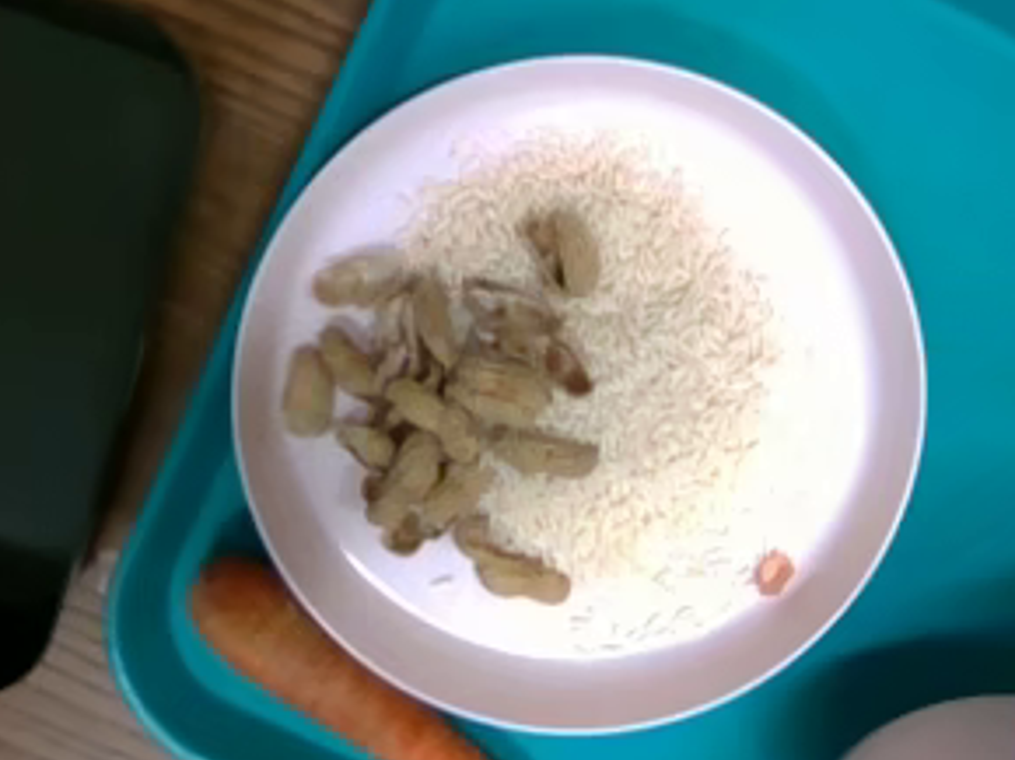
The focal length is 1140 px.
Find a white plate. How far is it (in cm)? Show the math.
Pixel: (453, 642)
Endpoints: (236, 394), (922, 394)
Size in the image = 922 - 236 = 686 px
Real size ≈ 18.6 cm
Depth = focal length * real size / size in the image = 1140 * 18.6 / 686 = 30.9 cm
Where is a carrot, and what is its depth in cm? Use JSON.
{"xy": [250, 621], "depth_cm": 31.2}
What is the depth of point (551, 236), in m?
0.308
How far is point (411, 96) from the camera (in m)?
0.314
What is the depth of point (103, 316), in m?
0.322
